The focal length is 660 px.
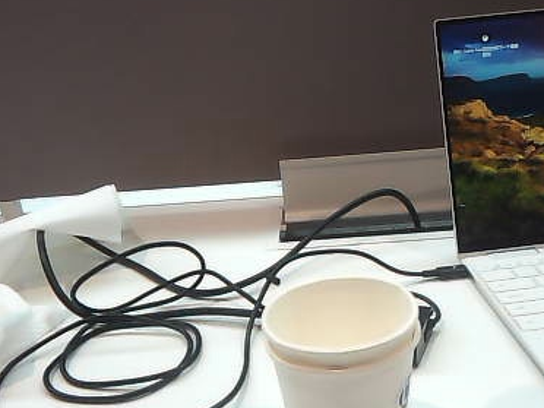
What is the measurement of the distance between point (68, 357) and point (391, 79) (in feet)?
1.418

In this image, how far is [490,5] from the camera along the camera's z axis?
0.682 m

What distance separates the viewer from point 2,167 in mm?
783

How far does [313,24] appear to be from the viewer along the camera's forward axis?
69.9cm

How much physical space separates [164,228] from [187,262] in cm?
10.3

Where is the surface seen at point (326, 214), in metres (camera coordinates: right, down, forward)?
(0.059, 0.011, 0.711)

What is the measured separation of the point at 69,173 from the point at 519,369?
21.82 inches

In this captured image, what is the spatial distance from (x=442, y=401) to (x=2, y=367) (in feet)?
1.023

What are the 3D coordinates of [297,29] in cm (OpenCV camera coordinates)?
(2.7, -17.8, 70.2)

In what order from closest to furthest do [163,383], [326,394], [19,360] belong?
[326,394], [163,383], [19,360]

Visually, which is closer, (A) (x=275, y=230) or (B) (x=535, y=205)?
(B) (x=535, y=205)

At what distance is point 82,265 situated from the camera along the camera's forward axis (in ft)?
2.074

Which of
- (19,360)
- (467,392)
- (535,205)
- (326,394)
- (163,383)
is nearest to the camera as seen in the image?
(326,394)

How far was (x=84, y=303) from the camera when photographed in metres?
0.570

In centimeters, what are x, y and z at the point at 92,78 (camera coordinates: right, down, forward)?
(-18.9, -13.2, 73.5)

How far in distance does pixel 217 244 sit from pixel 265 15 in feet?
0.787

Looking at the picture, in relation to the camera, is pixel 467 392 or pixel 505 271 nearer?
pixel 467 392

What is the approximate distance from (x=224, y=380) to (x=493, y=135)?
1.012 ft

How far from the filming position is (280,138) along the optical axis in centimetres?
74.5

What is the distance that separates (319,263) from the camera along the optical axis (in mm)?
591

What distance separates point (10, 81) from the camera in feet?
2.440

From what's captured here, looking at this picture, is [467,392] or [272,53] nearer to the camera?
[467,392]

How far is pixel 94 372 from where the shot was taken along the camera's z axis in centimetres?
46.5
